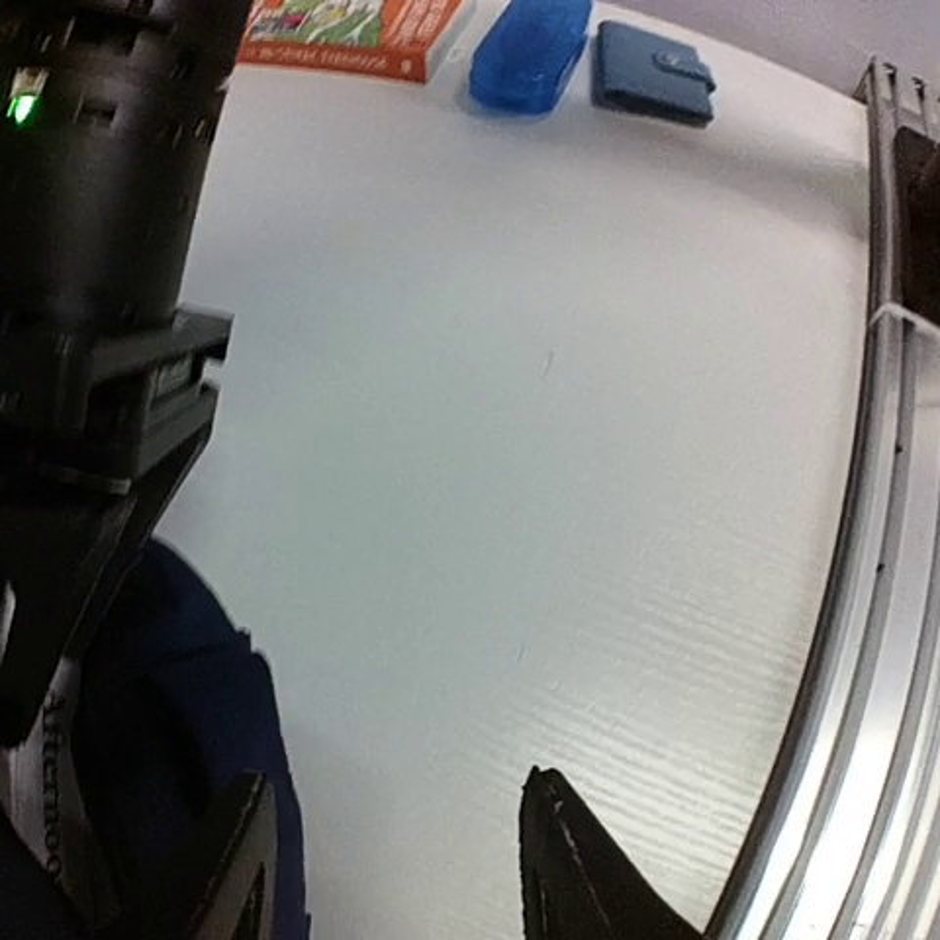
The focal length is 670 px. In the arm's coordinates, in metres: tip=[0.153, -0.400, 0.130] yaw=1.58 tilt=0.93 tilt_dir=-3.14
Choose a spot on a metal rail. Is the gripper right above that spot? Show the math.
Metal rail: at (913, 588)
Where the gripper would land: (404, 788)
Error right in the picture ≈ 0.216 m
Error up in the picture ≈ 0.058 m
Picture right, in the arm's axes = (cos(yaw), sin(yaw)) = (cos(1.58), sin(1.58)) = (-0.009, 1.000)
Picture up, in the arm's axes = (-sin(yaw), cos(yaw)) = (-1.000, -0.009)
Move = error right · picture right + error up · picture up = 0.216 · (-0.009, 1.000) + 0.058 · (-1.000, -0.009) = (-0.060, 0.215) m
Target = tip + move = (0.153, -0.400) + (-0.060, 0.215) = (0.093, -0.185) m
Length of the move = √((-0.060)² + 0.215²) = 0.223 m
Lined up (within 0.02 m)? 0.223 ≥ 0.02, so no
